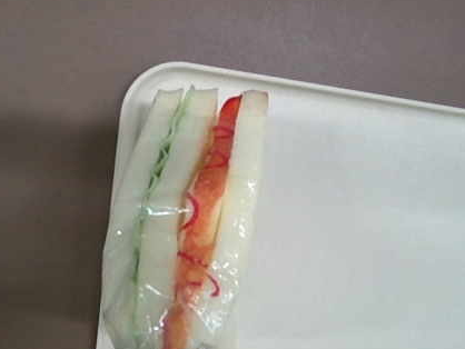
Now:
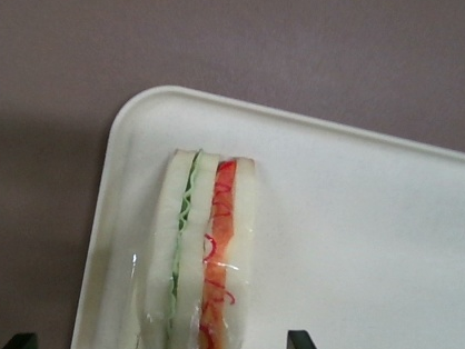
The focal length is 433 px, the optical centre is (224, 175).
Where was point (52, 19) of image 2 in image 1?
[57, 6]
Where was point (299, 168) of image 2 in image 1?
[301, 132]
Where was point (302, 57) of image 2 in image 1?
[296, 26]
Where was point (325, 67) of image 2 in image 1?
[319, 34]
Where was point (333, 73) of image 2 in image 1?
[327, 40]
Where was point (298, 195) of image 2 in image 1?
[302, 158]
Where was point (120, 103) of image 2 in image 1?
[128, 83]
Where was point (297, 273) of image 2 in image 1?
[305, 232]
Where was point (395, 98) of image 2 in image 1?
[387, 59]
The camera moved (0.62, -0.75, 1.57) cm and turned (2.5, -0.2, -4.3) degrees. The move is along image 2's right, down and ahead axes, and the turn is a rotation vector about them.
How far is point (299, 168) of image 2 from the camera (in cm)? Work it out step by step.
Match in image 1: (301, 132)
Lens distortion: small
With the camera's turn undone = (301, 132) rotated by (-2.5, 0.2, 4.3) degrees = (305, 157)
Parallax in y = 157 − 168 = -11 px
Pixels from centre = 157 − 175 = -18 px
Depth = (focal length × move down − pixels from centre × move ahead) / parallax = (433 × (-0.75) − (-18) × 1.57) / (-11) = (-324.75 − (-28.26)) / (-11) = -296.49 / (-11) = 27.0 cm
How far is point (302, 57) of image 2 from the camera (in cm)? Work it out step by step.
Match in image 1: (296, 26)
Lens distortion: small
With the camera's turn undone = (296, 26) rotated by (-2.5, 0.2, 4.3) degrees = (307, 52)
Parallax in x = 307 − 302 = 5 px, too small to triangulate
Depth by eye ≈ 25.9 cm
